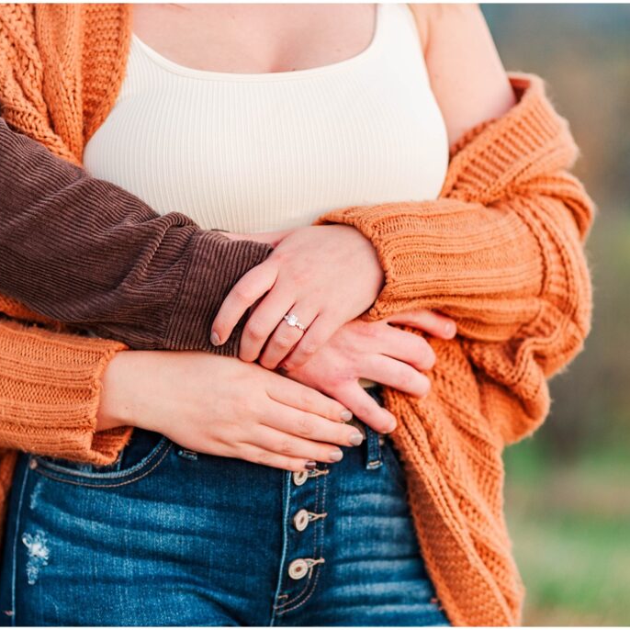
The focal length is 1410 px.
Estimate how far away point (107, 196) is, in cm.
88.3
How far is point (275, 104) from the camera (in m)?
0.93
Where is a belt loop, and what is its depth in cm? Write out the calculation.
Location: (373, 434)
Edges: (372, 469), (376, 386)
Apparent span = √((376 − 372)² + (469 − 386)²) = 83 px
Real span ≈ 5.5 cm
Distance = focal length × real span ÷ apparent span = 1410 × 5.5 ÷ 83 = 93.4 cm
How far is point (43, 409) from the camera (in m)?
0.89
